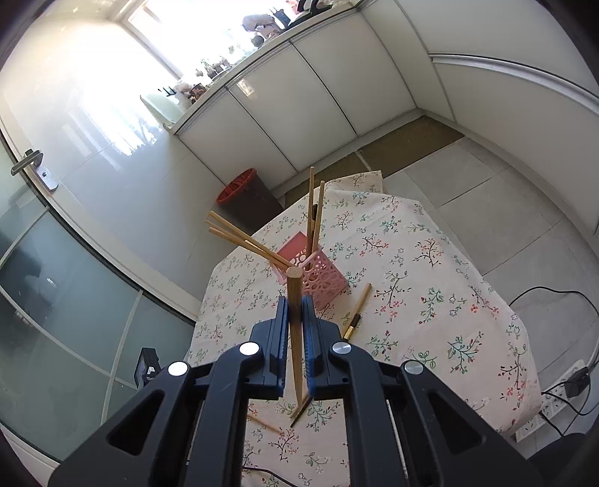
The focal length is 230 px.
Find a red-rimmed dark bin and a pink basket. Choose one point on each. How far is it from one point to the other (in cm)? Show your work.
Red-rimmed dark bin: at (246, 198), depth ~ 105.1 cm
Pink basket: at (323, 281), depth ~ 34.4 cm
Difference across the image ~ 39.0 cm
Depth difference = 105.1 - 34.4 = 70.7 cm
Total distance = sqrt(difference across the image**2 + depth difference**2) = sqrt(39.0**2 + 70.7**2) = 80.7 cm
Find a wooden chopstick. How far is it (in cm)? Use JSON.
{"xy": [273, 256], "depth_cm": 34.9}
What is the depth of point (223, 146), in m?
1.131
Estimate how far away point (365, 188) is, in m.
0.583
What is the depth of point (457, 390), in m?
0.168
